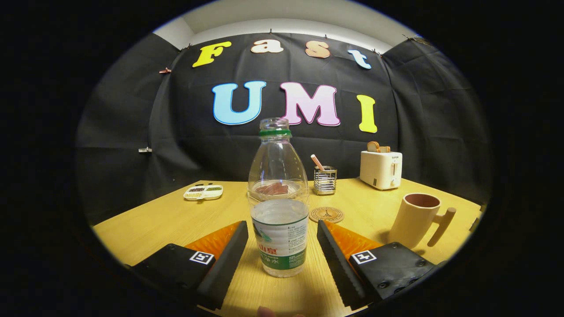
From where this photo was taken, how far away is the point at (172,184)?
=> Around 69.7 centimeters
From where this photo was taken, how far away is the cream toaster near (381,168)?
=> Around 47.6 centimeters
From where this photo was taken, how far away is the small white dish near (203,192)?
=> Around 47.0 centimeters
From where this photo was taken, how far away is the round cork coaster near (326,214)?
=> Around 34.1 centimeters
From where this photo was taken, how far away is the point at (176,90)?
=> Around 62.1 centimeters
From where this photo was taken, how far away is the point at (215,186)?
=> Around 54.6 centimeters
